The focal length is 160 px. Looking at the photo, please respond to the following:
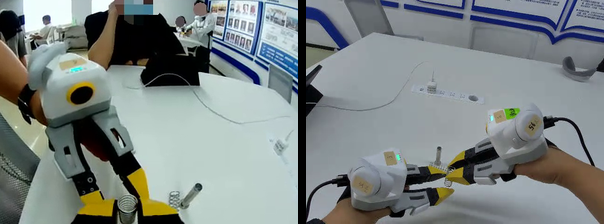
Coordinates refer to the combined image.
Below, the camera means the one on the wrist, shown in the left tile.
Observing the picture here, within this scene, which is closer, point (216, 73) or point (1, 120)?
point (1, 120)

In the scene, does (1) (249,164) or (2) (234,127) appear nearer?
(1) (249,164)

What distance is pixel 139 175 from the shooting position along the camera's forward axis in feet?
0.516

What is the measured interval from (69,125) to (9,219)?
219 mm

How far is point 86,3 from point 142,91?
14.216 ft

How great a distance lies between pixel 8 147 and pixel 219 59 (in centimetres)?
400.7

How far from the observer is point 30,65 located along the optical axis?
0.116 m

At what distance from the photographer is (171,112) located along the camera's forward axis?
0.417 meters

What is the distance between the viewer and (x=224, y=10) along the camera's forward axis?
9.340ft

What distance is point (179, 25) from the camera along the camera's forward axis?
10.324 ft

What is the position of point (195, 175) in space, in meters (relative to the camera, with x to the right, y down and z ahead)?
(0.087, 0.111, 0.259)

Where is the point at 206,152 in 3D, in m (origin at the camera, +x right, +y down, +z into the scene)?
(0.124, 0.082, 0.309)

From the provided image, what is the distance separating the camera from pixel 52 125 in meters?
0.147

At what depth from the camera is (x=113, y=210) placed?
0.259 feet

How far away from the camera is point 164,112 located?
1.348 ft

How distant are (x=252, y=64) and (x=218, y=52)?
1298 millimetres

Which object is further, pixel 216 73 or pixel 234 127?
pixel 216 73
